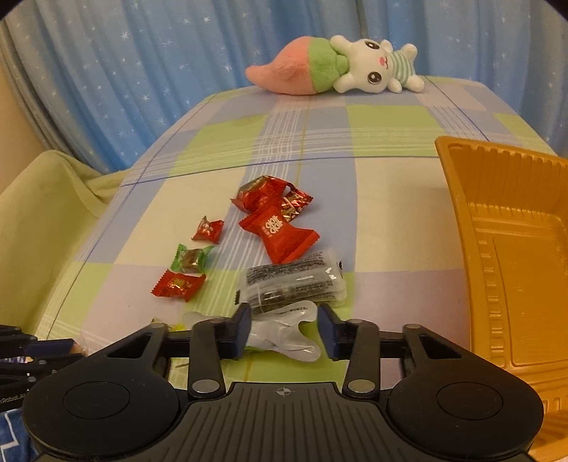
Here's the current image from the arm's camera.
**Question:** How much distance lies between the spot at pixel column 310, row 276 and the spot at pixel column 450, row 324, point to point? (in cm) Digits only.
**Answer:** 11.8

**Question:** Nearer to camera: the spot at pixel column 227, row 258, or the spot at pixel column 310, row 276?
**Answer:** spot at pixel column 310, row 276

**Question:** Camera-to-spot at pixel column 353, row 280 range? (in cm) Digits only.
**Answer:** 21.5

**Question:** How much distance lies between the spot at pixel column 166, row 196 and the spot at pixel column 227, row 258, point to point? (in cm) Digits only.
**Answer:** 18.1

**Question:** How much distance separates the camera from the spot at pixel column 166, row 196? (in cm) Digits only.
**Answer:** 36.7

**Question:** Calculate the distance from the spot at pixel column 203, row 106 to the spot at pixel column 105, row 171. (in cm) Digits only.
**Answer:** 79.7

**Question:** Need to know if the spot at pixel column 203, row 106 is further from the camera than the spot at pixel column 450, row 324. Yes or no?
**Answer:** Yes.

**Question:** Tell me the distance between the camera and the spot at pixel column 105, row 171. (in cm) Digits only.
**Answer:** 106.7

